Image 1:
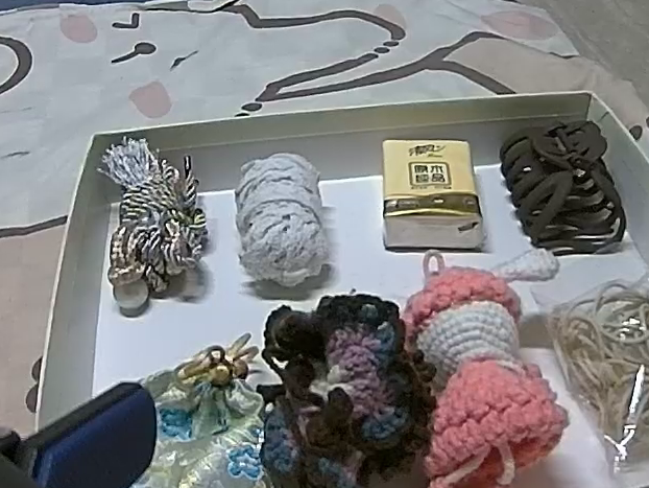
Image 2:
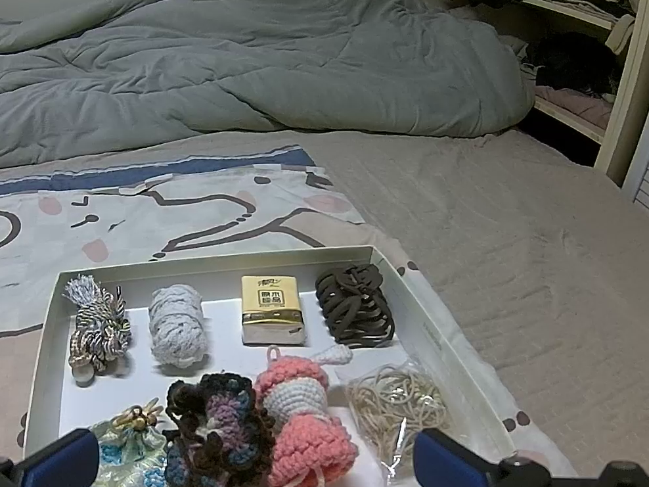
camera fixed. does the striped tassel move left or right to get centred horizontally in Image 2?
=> right
